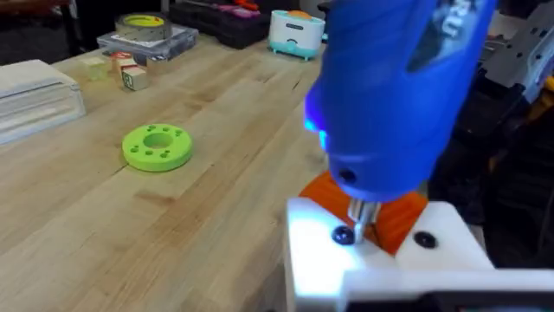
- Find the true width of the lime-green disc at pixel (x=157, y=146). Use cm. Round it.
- I'd put it at 9 centimetres.
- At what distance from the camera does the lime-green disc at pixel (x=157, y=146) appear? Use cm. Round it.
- Maybe 44 centimetres.
